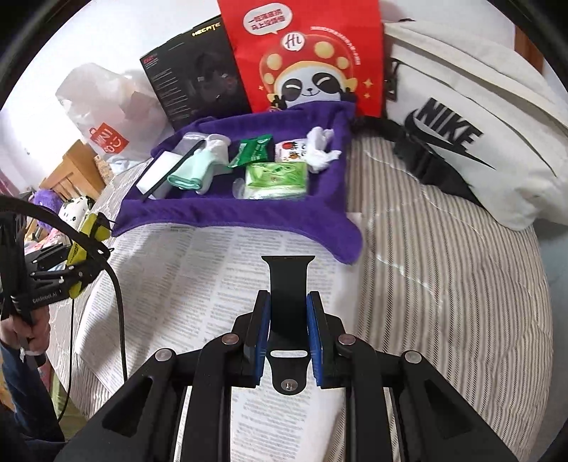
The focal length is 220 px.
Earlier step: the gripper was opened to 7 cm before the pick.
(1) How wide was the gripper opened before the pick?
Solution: The gripper was opened to 7 cm.
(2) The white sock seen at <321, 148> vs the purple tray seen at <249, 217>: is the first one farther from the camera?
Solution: yes
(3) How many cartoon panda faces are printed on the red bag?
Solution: There is one cartoon panda face on the red bag.
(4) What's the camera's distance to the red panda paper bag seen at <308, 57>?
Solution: 0.231 metres
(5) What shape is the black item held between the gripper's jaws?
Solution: It is long and flat, narrowing in the middle and rounded at the lower end.
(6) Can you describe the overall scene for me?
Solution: A black two-jaw gripper holds a dark, flat object above a striped, fabric-covered surface. Behind it is a purple cloth-lined container with a few small items, and around that are a red bag with a cartoon panda, a black box, a plastic bag and a large white bag. Another gripper with a hand on it shows at the left edge.
